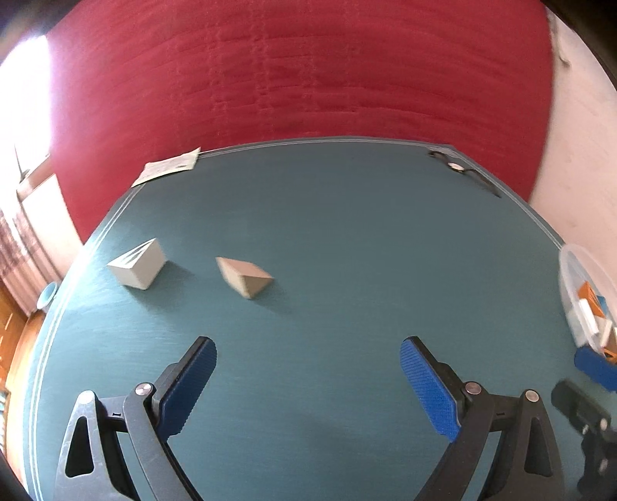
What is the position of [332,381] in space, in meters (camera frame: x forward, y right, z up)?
(0.136, 0.013, -0.068)

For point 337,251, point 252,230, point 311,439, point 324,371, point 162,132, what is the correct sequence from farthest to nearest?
point 162,132, point 252,230, point 337,251, point 324,371, point 311,439

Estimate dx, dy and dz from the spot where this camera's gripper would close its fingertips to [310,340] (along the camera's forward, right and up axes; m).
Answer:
(0.025, 0.000, -0.012)

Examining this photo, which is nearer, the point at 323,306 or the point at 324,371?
the point at 324,371

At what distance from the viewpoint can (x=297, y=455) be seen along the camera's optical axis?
0.340 ft

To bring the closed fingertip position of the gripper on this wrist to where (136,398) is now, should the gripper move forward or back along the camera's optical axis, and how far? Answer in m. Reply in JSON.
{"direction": "back", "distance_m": 0.074}

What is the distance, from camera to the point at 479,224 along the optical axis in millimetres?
253

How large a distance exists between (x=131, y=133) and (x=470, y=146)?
0.913m

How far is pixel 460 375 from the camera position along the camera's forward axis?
0.130m

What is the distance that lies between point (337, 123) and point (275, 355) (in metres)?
0.515

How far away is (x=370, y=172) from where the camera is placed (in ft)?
1.110

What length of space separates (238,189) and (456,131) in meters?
0.592

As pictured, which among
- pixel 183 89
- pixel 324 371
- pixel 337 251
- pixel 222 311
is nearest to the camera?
pixel 324 371

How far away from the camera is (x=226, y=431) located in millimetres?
111

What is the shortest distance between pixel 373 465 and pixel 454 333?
4.37 inches

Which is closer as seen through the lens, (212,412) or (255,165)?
(212,412)

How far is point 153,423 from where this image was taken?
0.049 metres

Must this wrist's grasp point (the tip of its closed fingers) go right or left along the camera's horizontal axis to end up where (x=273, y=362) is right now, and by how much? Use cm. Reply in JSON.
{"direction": "left", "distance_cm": 2.4}

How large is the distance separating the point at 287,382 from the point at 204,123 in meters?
0.540

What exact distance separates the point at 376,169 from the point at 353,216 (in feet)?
0.498

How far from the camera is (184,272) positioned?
20.1cm

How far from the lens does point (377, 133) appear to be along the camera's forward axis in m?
0.490

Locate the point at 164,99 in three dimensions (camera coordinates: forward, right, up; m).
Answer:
(0.357, -0.331, 0.390)

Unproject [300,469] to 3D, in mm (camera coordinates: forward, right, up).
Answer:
(98, -5, -109)

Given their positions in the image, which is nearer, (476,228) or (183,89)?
(476,228)

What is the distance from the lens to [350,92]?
0.420 meters

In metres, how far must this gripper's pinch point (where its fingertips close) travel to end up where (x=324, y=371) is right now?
0.031
